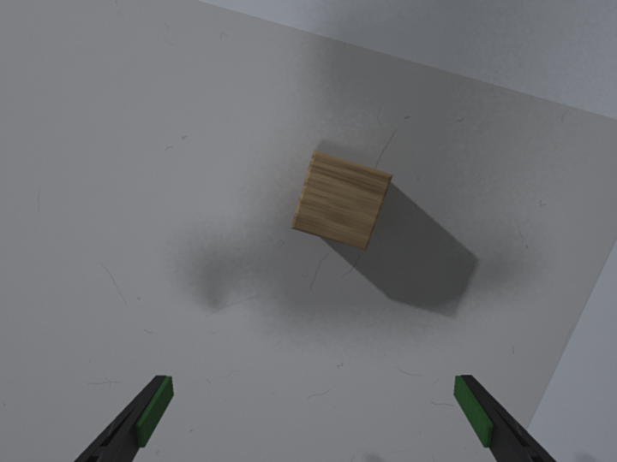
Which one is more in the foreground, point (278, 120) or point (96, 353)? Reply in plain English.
That would be point (278, 120).

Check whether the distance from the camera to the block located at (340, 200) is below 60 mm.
no

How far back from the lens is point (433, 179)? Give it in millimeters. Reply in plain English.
I'd estimate 137 mm.

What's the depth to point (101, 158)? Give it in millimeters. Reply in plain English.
About 138 mm.

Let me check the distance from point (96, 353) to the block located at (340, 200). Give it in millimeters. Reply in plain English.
About 131 mm, straight-line.

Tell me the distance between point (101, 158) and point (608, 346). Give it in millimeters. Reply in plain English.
Close to 226 mm.

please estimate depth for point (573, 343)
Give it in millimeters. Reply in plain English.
I'd estimate 150 mm.

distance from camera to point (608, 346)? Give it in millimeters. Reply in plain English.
Around 150 mm.

